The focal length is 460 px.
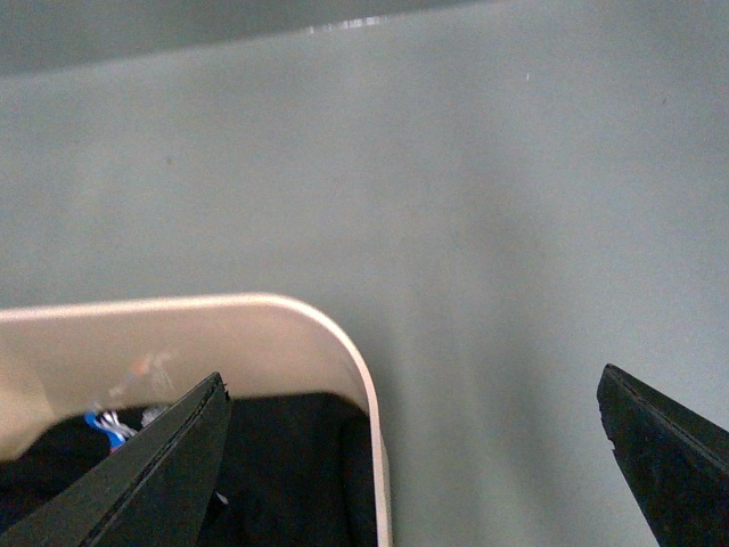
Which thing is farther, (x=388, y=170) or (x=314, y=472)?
(x=388, y=170)

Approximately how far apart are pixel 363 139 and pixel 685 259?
1.098 ft

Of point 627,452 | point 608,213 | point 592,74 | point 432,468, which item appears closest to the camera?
point 627,452

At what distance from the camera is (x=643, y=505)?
0.284 feet

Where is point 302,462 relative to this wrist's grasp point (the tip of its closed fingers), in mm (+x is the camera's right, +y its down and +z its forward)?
(-45, 86, 167)

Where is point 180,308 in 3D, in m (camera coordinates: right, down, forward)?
(-0.074, 0.012, 0.182)

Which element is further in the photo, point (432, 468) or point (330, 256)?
point (330, 256)

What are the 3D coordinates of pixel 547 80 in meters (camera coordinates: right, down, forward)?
(0.208, -0.227, 0.513)

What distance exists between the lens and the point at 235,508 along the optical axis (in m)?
0.291

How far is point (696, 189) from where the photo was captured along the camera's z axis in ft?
1.419

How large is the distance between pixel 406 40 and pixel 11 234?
514mm

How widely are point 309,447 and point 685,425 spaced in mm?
225

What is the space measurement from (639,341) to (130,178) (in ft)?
1.785

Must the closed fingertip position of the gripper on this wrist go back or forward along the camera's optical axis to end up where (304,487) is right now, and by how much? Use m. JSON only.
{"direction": "forward", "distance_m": 0.160}

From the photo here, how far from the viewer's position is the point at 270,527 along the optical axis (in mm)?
276

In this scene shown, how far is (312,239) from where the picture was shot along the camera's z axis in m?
0.451

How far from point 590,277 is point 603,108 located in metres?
0.208

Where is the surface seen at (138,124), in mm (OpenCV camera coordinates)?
(-278, -190, 553)

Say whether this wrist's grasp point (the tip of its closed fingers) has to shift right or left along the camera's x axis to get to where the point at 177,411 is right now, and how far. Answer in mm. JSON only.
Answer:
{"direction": "left", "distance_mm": 43}

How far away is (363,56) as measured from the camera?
56.2 centimetres

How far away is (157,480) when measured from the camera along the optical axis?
0.073 m

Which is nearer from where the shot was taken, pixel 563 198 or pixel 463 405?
pixel 463 405

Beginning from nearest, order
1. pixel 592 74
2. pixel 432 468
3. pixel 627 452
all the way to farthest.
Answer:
pixel 627 452 → pixel 432 468 → pixel 592 74

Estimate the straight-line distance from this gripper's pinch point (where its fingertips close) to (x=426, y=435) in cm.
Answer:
27.9

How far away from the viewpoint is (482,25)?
0.564 m

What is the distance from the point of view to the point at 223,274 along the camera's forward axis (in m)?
0.444

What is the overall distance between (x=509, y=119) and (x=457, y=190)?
113 mm
